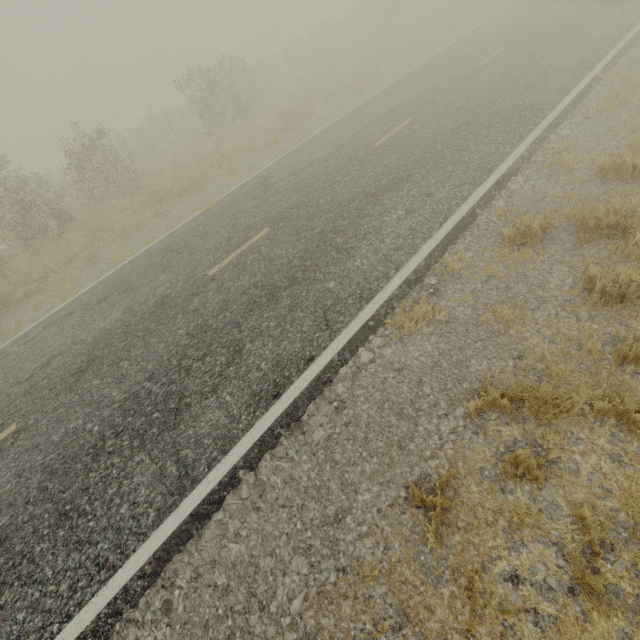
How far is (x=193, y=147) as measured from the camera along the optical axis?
51.8 feet

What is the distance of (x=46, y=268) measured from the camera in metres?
10.2

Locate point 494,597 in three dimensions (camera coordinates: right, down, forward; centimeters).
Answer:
(139, 220, 254)

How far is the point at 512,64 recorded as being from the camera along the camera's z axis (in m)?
10.1

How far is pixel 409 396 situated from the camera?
3941 mm

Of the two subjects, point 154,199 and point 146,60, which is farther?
point 146,60

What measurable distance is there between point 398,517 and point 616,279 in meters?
3.78

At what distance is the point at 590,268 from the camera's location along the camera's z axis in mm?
4117

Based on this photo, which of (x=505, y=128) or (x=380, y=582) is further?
(x=505, y=128)

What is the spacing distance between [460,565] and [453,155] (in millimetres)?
7631

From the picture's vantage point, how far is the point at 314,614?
283cm

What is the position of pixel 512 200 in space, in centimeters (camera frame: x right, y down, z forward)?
(356, -221, 591)

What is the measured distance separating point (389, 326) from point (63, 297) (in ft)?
29.5

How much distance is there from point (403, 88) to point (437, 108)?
11.5 ft

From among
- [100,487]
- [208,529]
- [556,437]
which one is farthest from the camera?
[100,487]

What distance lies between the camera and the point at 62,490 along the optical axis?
4.21m

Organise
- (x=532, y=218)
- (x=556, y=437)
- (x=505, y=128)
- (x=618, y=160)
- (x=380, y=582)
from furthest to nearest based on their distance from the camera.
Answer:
(x=505, y=128) > (x=618, y=160) > (x=532, y=218) > (x=556, y=437) > (x=380, y=582)

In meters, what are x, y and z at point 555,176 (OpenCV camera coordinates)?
(4.45, -2.71, 6.04)

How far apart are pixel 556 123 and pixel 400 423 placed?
311 inches

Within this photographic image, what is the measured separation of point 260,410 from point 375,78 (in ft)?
55.2

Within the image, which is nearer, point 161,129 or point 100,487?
point 100,487

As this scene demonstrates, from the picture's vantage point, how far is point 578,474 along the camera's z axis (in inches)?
116
